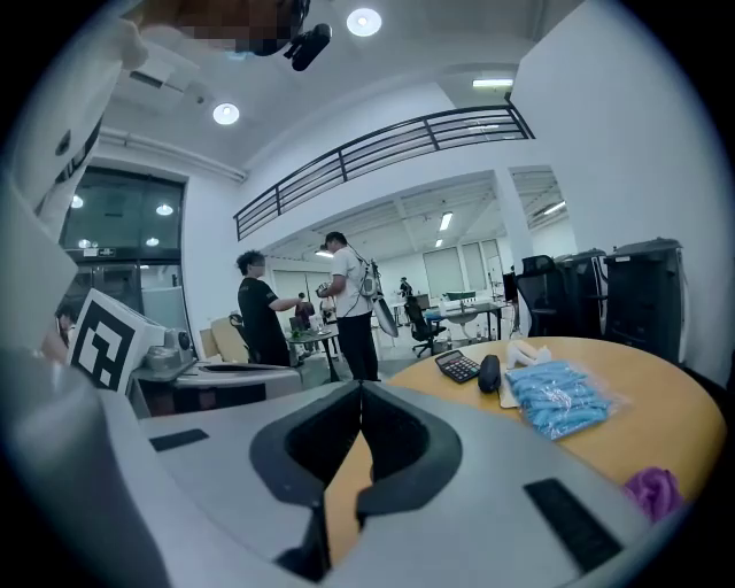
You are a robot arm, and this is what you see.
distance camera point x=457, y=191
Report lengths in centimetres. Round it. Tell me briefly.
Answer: 262 cm, roughly.
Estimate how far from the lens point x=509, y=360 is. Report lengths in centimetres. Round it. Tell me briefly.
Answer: Roughly 46 cm from the viewpoint.
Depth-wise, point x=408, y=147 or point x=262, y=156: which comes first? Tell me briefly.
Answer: That's point x=408, y=147.
